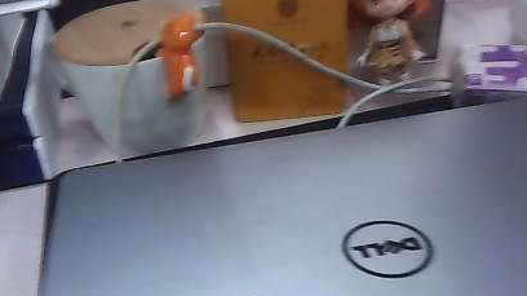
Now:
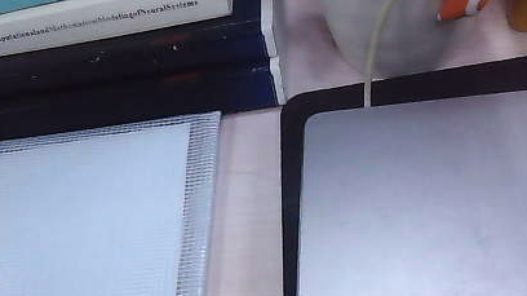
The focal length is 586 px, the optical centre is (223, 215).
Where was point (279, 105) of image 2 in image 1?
[45, 180]
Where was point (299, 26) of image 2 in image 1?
[70, 128]
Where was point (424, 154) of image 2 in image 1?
[158, 189]
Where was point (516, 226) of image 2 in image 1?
[226, 227]
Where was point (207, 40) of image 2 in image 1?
out of view
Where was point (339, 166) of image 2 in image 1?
[87, 204]
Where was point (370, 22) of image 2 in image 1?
[114, 102]
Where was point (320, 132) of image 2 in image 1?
[74, 183]
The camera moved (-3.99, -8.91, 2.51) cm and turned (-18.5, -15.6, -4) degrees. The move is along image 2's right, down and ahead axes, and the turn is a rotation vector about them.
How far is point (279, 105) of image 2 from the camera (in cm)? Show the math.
Same point in image 1: (45, 180)
Lens distortion: small
With the camera's turn undone = (45, 180) rotated by (18.5, 15.6, 4) degrees = (214, -23)
Shift in y = -23 - 105 = -128 px
Pixels from centre = -23 - 215 = -238 px
Depth = (focal length × move down - pixels from centre × move ahead) / shift = (586 × (-8.91) - (-238) × 2.51) / (-128) = (-5221.26 - (-597.38)) / (-128) = -4623.88 / (-128) = 36.1 cm
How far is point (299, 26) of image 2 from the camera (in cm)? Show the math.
Same point in image 1: (70, 128)
Lens distortion: small
With the camera's turn undone = (70, 128) rotated by (18.5, 15.6, 4) degrees = (241, -83)
Shift in y = -83 - 26 = -109 px
Pixels from centre = -83 - 215 = -298 px
Depth = (focal length × move down - pixels from centre × move ahead) / shift = (586 × (-8.91) - (-298) × 2.51) / (-109) = (-5221.26 - (-747.98)) / (-109) = -4473.28 / (-109) = 41.0 cm
